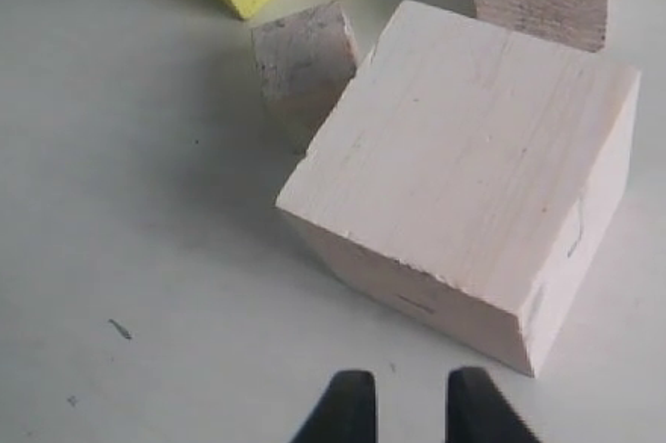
A point further along the ray from the small tan wooden cube at pixel (304, 50) past the large pale wooden cube at pixel (456, 189) lies on which side of the large pale wooden cube at pixel (456, 189), left or right?
Answer: Right
If a robot sorting these two by position mixed up its rule and ordered them right-to-left instead of left-to-right, which comes first, the large pale wooden cube at pixel (456, 189) or the small tan wooden cube at pixel (304, 50)?
Answer: The large pale wooden cube
If you spun the picture half a turn, which of the large pale wooden cube at pixel (456, 189) or the small tan wooden cube at pixel (304, 50) would sit higher in the frame?
Answer: The large pale wooden cube
